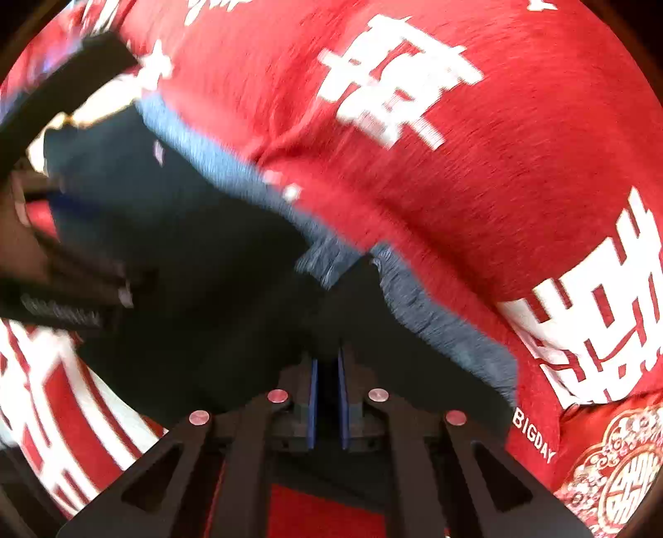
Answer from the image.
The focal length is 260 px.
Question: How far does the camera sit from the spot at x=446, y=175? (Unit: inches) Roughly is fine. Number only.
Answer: 7

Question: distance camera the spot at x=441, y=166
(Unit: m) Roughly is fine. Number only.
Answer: 0.19

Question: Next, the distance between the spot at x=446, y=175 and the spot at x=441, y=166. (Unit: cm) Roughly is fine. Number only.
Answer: 1

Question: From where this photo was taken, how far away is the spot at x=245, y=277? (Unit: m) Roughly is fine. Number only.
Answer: 0.17

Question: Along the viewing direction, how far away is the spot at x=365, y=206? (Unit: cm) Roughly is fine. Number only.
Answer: 27

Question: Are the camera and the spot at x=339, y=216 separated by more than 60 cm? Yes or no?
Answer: no

